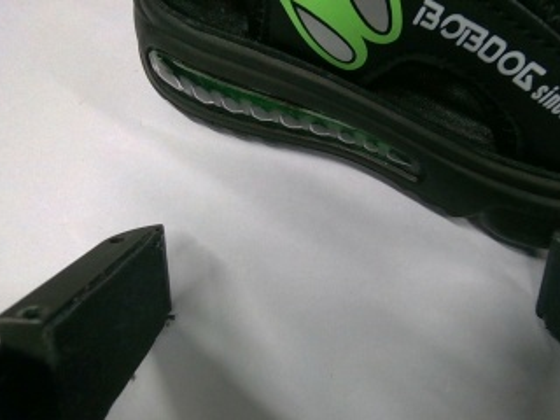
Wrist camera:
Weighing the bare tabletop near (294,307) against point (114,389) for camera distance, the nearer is point (114,389).
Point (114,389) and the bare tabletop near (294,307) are 4.3 cm apart.
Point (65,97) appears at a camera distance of 13.6 cm.
